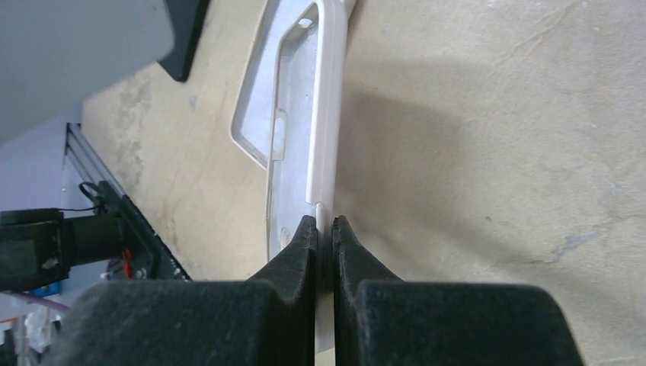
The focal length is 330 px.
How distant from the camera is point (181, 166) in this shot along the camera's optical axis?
1.187 feet

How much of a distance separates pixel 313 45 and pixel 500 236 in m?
0.135

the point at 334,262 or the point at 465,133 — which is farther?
the point at 465,133

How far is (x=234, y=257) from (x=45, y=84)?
20.0cm

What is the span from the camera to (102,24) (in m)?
0.156

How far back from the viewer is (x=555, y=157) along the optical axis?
0.492ft

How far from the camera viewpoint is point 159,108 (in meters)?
0.385

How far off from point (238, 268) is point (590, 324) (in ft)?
0.850

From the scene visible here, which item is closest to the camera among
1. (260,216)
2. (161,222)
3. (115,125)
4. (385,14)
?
(385,14)

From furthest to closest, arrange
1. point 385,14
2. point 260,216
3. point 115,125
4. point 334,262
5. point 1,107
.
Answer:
point 115,125 → point 260,216 → point 385,14 → point 1,107 → point 334,262

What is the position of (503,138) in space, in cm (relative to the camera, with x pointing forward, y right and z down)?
(16.3, 8.6, -2.5)

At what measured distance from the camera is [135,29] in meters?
0.168

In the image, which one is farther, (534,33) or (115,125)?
(115,125)

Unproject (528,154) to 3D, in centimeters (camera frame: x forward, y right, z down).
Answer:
(15.7, 9.5, -1.6)

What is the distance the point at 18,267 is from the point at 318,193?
0.393 meters

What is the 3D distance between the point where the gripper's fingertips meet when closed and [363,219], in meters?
0.073

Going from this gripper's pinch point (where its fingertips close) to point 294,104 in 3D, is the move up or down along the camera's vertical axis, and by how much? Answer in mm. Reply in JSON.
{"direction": "up", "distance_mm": 61}

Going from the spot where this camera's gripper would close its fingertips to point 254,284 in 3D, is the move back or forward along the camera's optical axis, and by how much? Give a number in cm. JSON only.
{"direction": "back", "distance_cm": 11.4}

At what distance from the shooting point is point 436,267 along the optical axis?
0.619 ft

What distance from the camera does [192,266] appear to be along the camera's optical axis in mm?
363

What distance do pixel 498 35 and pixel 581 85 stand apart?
44 millimetres

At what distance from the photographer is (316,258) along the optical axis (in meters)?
0.095

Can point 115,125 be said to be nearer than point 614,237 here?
No

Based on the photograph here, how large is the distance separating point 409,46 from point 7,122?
0.675 ft

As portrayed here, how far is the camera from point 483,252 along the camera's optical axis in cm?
17.2

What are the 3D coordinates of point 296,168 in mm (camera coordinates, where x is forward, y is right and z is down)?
(174, -17, -11)

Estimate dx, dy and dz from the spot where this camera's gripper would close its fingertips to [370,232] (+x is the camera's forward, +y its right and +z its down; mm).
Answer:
(65, 28, 14)
